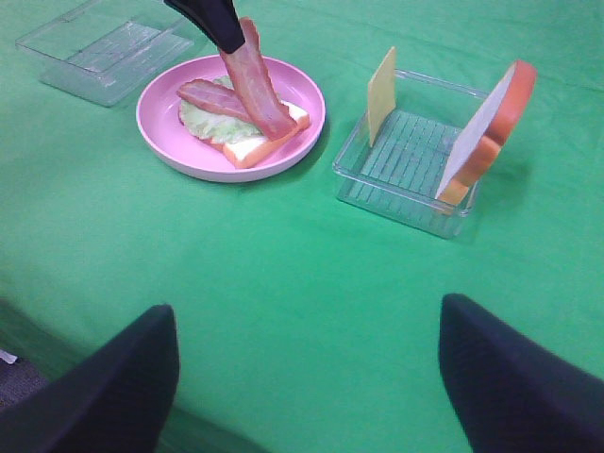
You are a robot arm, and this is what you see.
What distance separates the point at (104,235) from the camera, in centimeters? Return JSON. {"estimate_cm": 43.5}
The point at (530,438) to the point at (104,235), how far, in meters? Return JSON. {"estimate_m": 0.419}
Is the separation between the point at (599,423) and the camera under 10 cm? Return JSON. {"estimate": true}
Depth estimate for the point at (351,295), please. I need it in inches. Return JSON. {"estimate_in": 15.9}
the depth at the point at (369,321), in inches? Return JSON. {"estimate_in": 15.3}
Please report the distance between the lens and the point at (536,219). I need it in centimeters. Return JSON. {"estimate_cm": 47.2}
